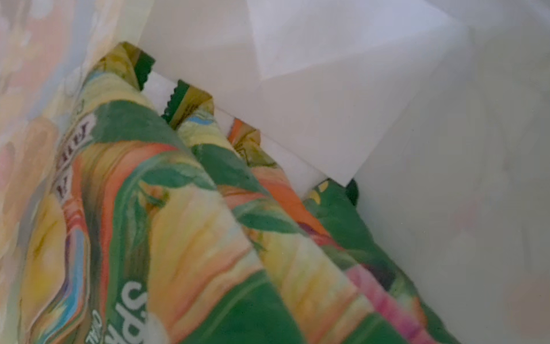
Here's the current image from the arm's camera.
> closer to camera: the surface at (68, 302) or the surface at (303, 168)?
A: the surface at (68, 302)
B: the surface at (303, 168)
A
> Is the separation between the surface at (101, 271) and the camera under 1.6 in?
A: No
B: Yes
A
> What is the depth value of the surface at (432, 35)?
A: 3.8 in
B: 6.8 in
B
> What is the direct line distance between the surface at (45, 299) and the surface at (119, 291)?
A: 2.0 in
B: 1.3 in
B
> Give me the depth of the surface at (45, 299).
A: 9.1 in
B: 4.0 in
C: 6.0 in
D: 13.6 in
B
